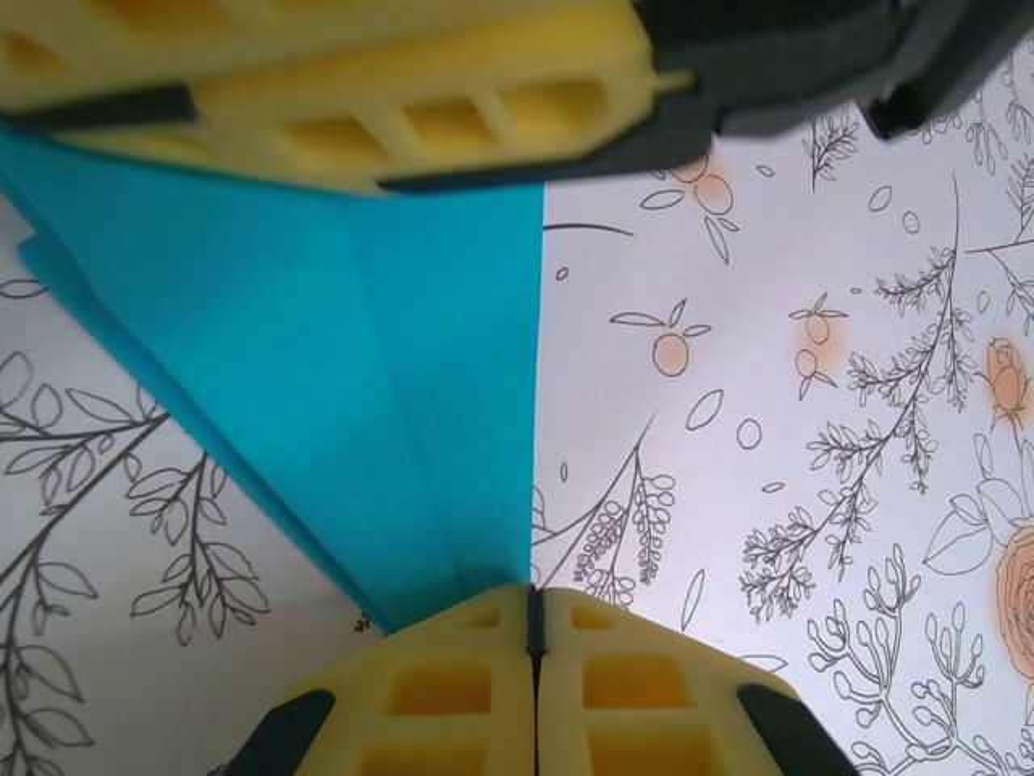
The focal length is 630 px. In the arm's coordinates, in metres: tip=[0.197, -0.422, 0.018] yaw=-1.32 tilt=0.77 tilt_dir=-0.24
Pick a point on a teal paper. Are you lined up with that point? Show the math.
Teal paper: pixel (340, 343)
Going straight down, the gripper lands at: (524, 616)
Gap right in the image: about -0.030 m
Gap up in the image: about 0.040 m
Image right, in the arm's axes = (cos(yaw), sin(yaw)) = (cos(-1.32), sin(-1.32)) = (0.248, -0.969)
Image up, in the arm's axes = (-sin(yaw), cos(yaw)) = (0.969, 0.248)
Move = gap right * image right + gap up * image up = -0.030 * (0.248, -0.969) + 0.040 * (0.969, 0.248) = (0.031, 0.039) m
Target = tip + move = (0.197, -0.422) + (0.031, 0.039) = (0.228, -0.383) m
Length of the move = sqrt(0.031^2 + 0.039^2) = 0.050 m
Lined up (within 0.02 m)? 0.050 >= 0.02, so no
